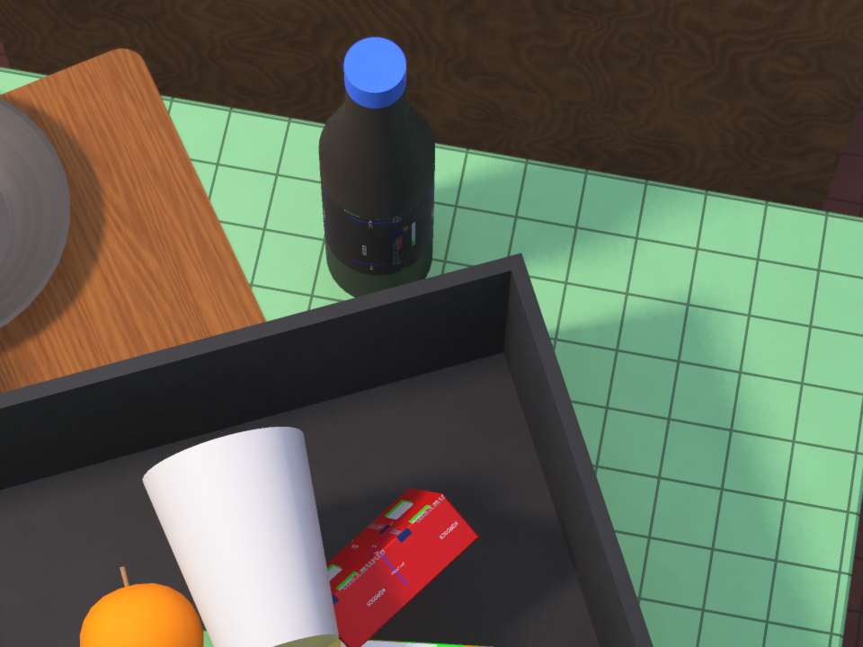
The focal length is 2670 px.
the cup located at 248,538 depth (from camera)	1.3 m
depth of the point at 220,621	1.3 m
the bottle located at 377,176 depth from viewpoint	1.3 m
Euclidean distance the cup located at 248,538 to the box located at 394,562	0.1 m
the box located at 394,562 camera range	1.3 m
